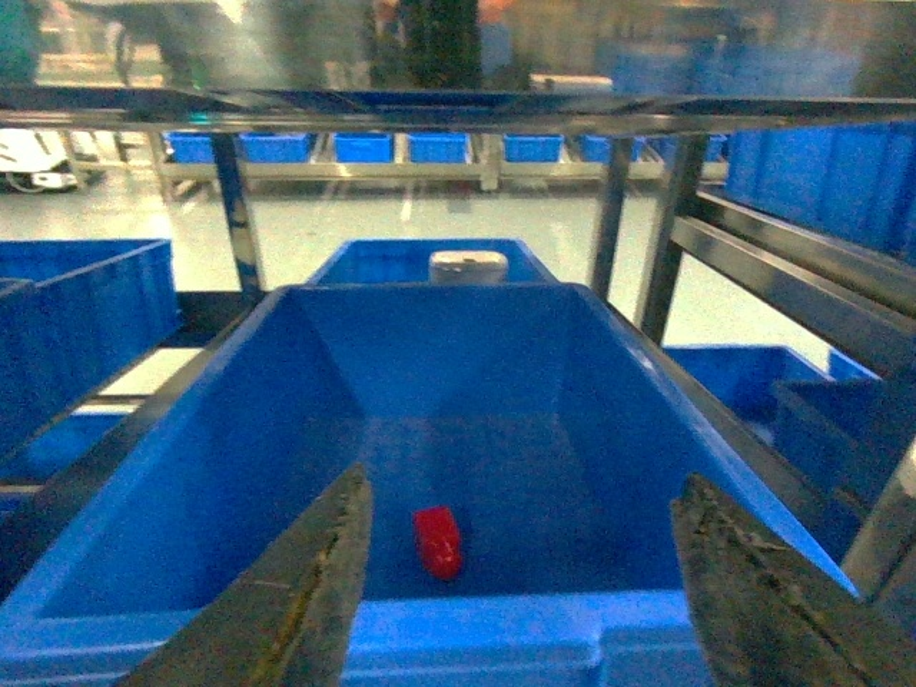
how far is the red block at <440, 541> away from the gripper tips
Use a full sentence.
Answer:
Measured from the fingertips, the red block at <440, 541> is 38.2cm away.
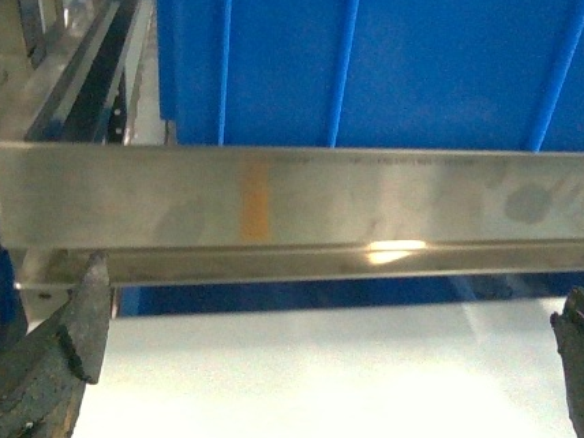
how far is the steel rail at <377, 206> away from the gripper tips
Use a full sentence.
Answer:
Measured from the fingertips, the steel rail at <377, 206> is 24.9cm away.
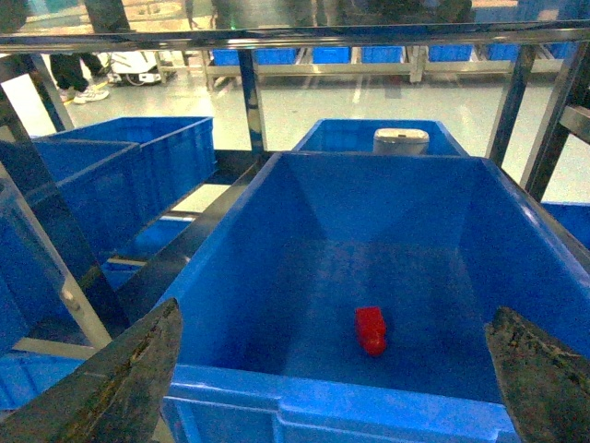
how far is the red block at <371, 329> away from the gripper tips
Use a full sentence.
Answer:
Measured from the fingertips, the red block at <371, 329> is 37.3cm away.
